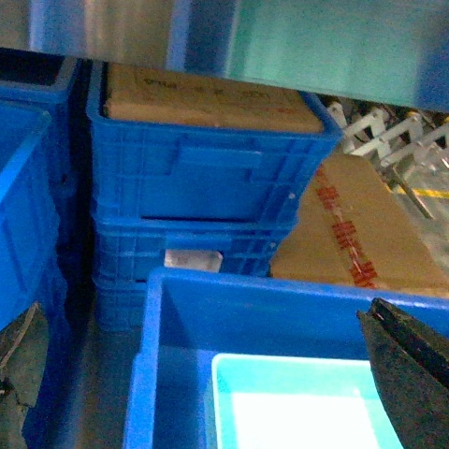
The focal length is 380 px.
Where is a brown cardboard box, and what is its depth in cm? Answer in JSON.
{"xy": [153, 95], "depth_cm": 50.5}
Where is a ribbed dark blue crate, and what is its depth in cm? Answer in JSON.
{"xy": [131, 245], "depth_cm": 59.7}
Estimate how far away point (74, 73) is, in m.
0.519
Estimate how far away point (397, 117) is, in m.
1.062
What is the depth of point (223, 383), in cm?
51.7
